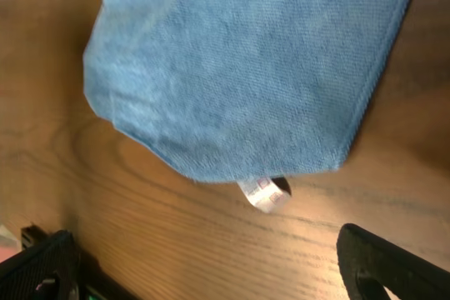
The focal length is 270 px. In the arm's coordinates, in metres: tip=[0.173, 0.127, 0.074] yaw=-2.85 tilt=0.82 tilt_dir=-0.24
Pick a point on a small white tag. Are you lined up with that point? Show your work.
Small white tag: pixel (267, 197)
Going straight down, the gripper lands at: (302, 203)
Gap right in the picture ≈ -0.018 m
Gap up in the picture ≈ 0.002 m
Picture right, in the arm's axes = (cos(yaw), sin(yaw)) = (cos(-2.85), sin(-2.85)) = (-0.958, -0.287)
Picture up, in the arm's axes = (-sin(yaw), cos(yaw)) = (0.287, -0.958)
Move = gap right · picture right + gap up · picture up = -0.018 · (-0.958, -0.287) + 0.002 · (0.287, -0.958) = (0.018, 0.003) m
Target = tip + move = (0.173, 0.127) + (0.018, 0.003) = (0.191, 0.130) m
Distance to move = √(0.018² + 0.003²) = 0.018 m
Lined up (within 0.02 m)? 0.018 < 0.02, so yes
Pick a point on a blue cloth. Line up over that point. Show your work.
Blue cloth: pixel (232, 80)
Going straight down, the gripper lands at: (302, 203)
Gap right in the picture ≈ -0.052 m
Gap up in the picture ≈ 0.078 m
Picture right, in the arm's axes = (cos(yaw), sin(yaw)) = (cos(-2.85), sin(-2.85)) = (-0.958, -0.287)
Picture up, in the arm's axes = (-sin(yaw), cos(yaw)) = (0.287, -0.958)
Move = gap right · picture right + gap up · picture up = -0.052 · (-0.958, -0.287) + 0.078 · (0.287, -0.958) = (0.072, -0.060) m
Target = tip + move = (0.173, 0.127) + (0.072, -0.060) = (0.245, 0.067) m
Distance to move = √(0.072² + (-0.060)²) = 0.094 m
Lined up to begin with (within 0.02 m)? 0.094 ≥ 0.02, so no
